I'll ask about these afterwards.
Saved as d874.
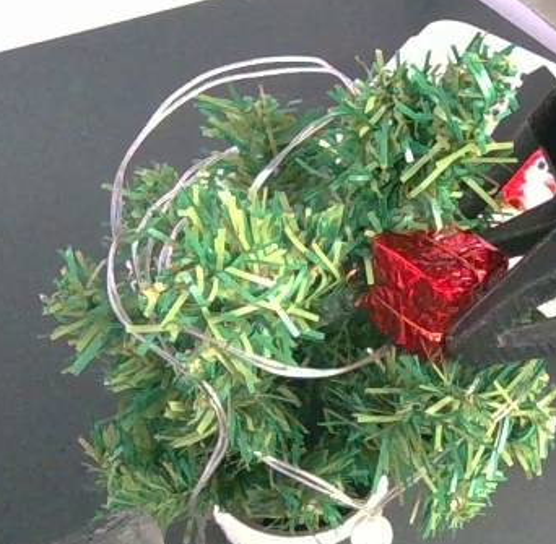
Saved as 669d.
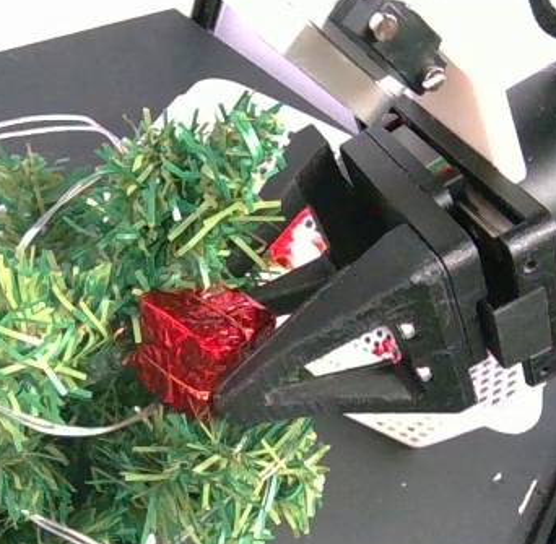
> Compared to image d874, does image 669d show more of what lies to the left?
no
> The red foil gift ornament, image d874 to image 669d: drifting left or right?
left
